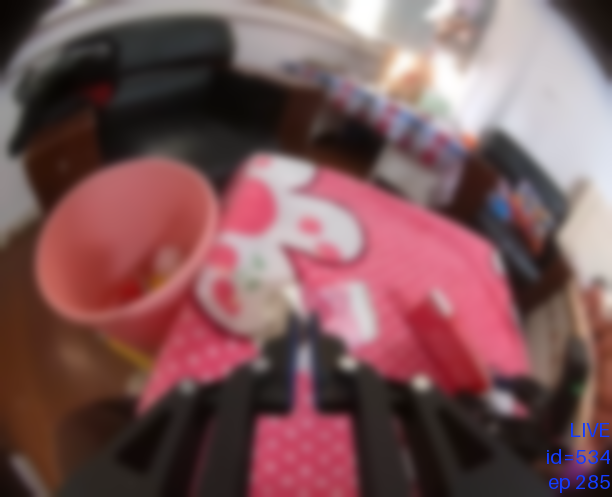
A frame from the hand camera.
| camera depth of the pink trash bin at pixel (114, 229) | 26.1 cm |
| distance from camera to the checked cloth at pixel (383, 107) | 101.9 cm |
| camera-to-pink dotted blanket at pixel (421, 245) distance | 33.3 cm |
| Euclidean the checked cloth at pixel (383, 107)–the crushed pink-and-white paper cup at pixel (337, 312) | 126.8 cm |
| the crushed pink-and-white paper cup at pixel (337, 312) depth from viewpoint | 16.4 cm |
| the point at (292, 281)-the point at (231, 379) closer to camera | The point at (231, 379) |
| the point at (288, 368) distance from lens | 8.0 cm |
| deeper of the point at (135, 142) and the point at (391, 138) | The point at (391, 138) |
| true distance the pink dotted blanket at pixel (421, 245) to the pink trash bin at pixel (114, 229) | 46.5 cm |
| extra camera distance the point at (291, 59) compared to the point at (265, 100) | 57.2 cm |
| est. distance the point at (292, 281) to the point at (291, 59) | 173.7 cm |
